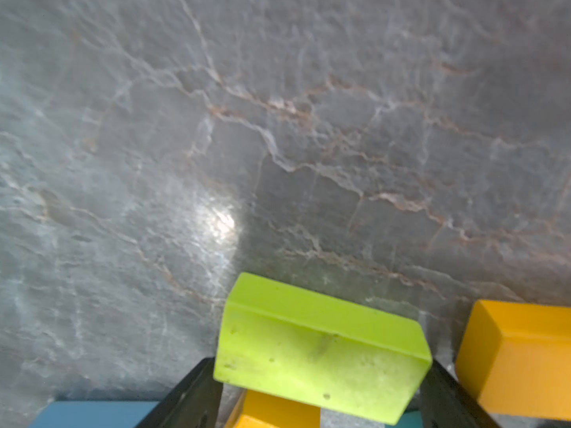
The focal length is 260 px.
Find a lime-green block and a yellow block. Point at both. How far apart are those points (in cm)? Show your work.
Lime-green block: pixel (314, 349), depth ≈ 7.5 cm
Yellow block: pixel (551, 362), depth ≈ 7.2 cm
Gap across the image ≈ 6.4 cm
Depth gap = 7.5 - 7.2 = 0.3 cm
Straight-line distance = √(gap across the image² + depth gap²) = √(6.4² + 0.3²) = 6.4 cm
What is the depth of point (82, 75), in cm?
6.4
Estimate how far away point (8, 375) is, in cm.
10.9
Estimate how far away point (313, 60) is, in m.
0.060
